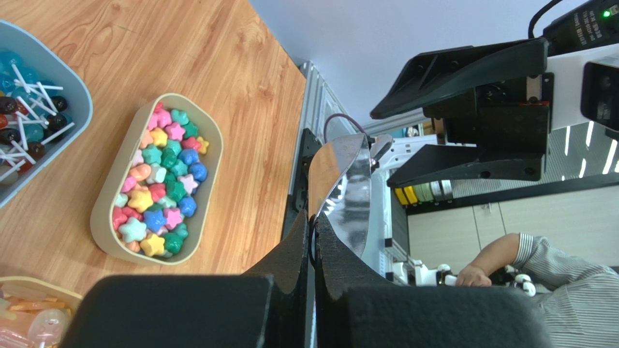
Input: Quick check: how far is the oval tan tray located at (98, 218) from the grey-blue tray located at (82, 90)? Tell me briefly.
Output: I'd say 11.4cm.
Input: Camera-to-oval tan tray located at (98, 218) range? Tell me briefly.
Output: The depth is 27.9cm.
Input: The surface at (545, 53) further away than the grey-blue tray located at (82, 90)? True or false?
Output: False
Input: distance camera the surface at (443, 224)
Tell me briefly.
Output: Roughly 407.7cm from the viewpoint.
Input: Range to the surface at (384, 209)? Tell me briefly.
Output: The surface at (384, 209) sits about 108.1cm away.
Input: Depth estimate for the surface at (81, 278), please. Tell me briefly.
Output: It's 28.1cm away.
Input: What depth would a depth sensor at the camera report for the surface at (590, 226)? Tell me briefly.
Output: About 330.9cm from the camera.
